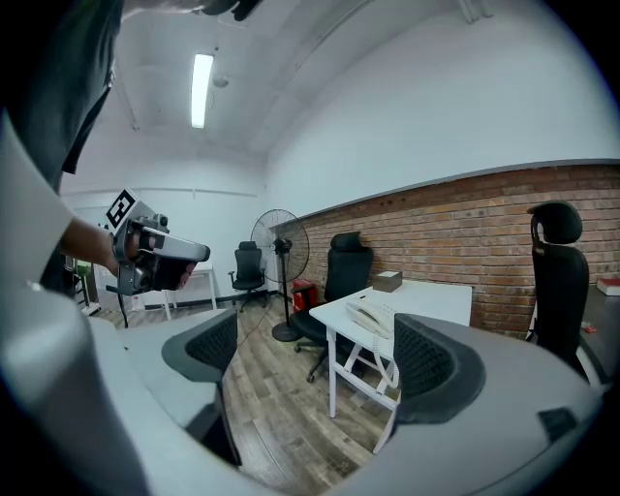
The surface at (197, 142) or the small box located at (387, 282), which one's closer?
A. the surface at (197, 142) B. the small box located at (387, 282)
B
Give me the depth of the telephone located at (373, 316).
A. 71 cm B. 113 cm C. 45 cm D. 180 cm
C
Give the depth of the surface at (278, 196) relative to the camera.
A. 257 cm B. 166 cm C. 398 cm D. 616 cm
A
How far off is the surface at (322, 257) from whoever took this picture?
A. 186 cm B. 385 cm
A
How far is it from the small box located at (387, 282) over to the telephone located at (373, 316)?
A. 44 cm B. 21 cm C. 10 cm D. 5 cm
A
How far is the surface at (197, 142) located from the surface at (204, 150)?
A. 41 cm B. 26 cm
B
